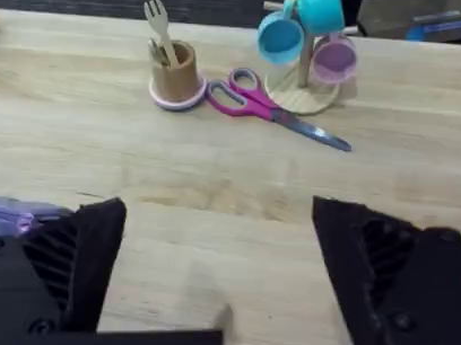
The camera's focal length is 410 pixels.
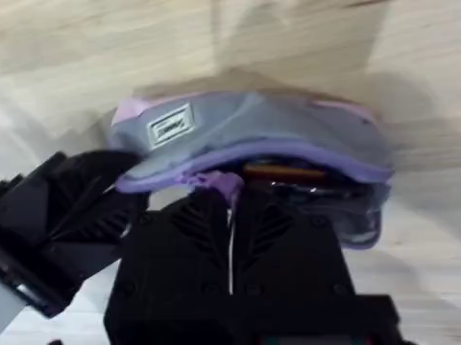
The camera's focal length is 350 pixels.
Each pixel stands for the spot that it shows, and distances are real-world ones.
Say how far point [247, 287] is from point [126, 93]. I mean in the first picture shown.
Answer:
32.2 centimetres
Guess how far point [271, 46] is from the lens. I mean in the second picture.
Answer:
27.1 centimetres
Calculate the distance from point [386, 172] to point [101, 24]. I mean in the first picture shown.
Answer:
48.8 centimetres
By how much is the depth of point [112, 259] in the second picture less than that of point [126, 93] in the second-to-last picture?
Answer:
32.3 centimetres
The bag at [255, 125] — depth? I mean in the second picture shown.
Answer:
21.9 centimetres
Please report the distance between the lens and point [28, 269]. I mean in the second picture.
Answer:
24.4 centimetres
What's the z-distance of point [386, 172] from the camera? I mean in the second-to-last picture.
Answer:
50.5 centimetres
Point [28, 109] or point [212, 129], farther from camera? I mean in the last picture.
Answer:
point [28, 109]
